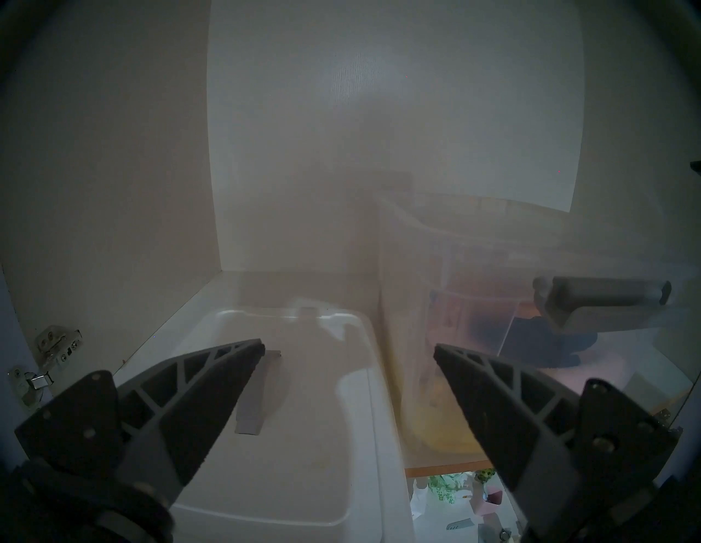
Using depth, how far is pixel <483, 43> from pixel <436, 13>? 13.1 cm
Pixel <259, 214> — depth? 64.4 cm
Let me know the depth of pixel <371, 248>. 68.6 cm
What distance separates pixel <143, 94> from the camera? 33.5 cm
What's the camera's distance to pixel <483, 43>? 52.1 cm
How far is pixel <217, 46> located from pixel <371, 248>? 59.8 cm
